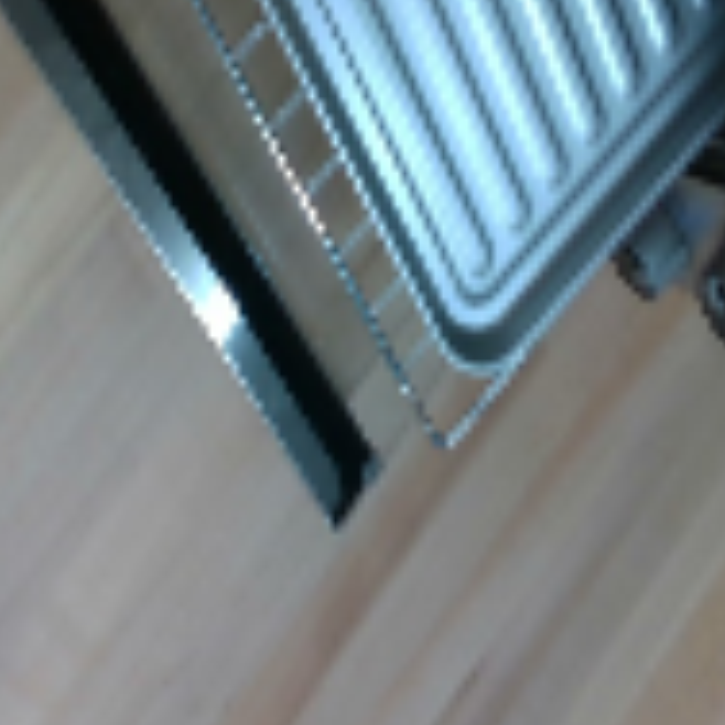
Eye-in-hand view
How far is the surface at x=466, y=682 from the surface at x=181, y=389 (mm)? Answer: 211 millimetres
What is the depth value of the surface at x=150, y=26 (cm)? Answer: 39.2 centimetres
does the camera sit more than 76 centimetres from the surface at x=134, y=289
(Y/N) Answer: N
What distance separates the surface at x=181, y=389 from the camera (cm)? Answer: 45.5 centimetres
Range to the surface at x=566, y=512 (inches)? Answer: 21.6 inches
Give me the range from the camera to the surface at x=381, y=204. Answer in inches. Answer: 14.6 inches
